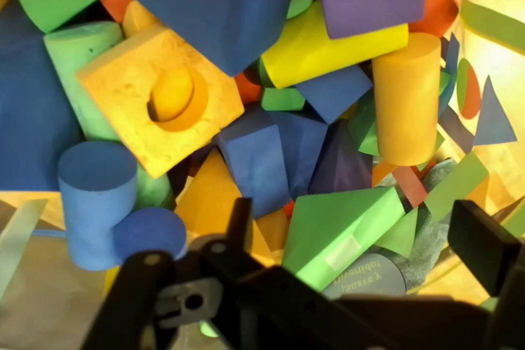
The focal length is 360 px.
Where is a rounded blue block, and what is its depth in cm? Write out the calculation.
Position in the image: (151, 230)
Edge pixels: (113, 234), (186, 232)
Size in the image = √((186 - 113)² + (234 - 232)²) = 73 px
Physical size ≈ 4.0 cm
Distance = focal length × physical size / size in the image = 360 × 4.0 / 73 = 19.7 cm
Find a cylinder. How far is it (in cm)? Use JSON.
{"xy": [405, 68], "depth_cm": 20.7}
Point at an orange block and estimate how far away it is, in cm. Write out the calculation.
Position in the image: (249, 89)
Edge pixels: (245, 76), (254, 102)
Size in the image = √((254 - 245)² + (102 - 76)²) = 28 px
Physical size ≈ 2.1 cm
Distance = focal length × physical size / size in the image = 360 × 2.1 / 28 = 27.0 cm
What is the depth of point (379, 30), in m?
0.194
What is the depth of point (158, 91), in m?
0.213
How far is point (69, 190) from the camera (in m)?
0.183
